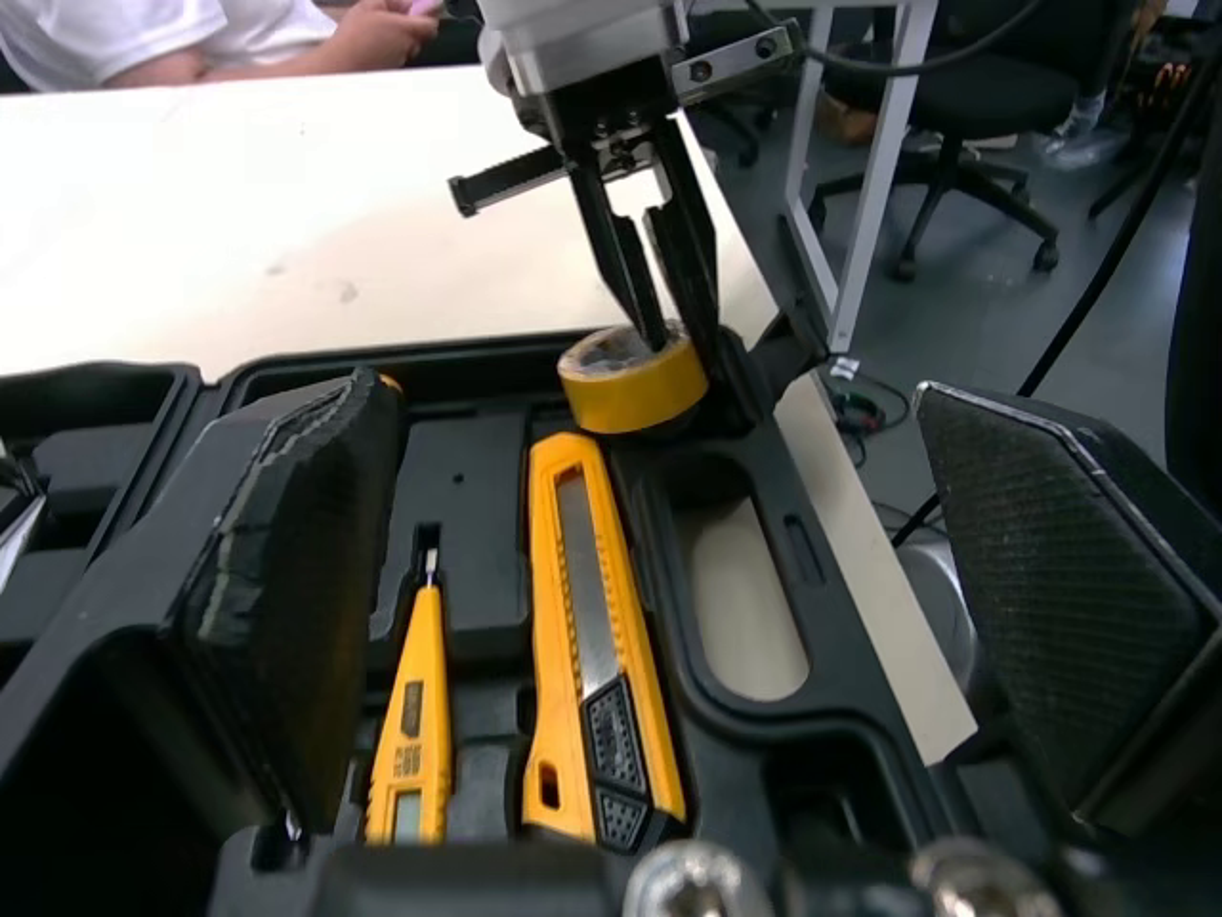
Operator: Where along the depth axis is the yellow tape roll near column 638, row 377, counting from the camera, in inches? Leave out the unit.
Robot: 9.0
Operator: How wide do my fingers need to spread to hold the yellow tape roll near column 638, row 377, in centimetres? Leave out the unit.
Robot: 4.2
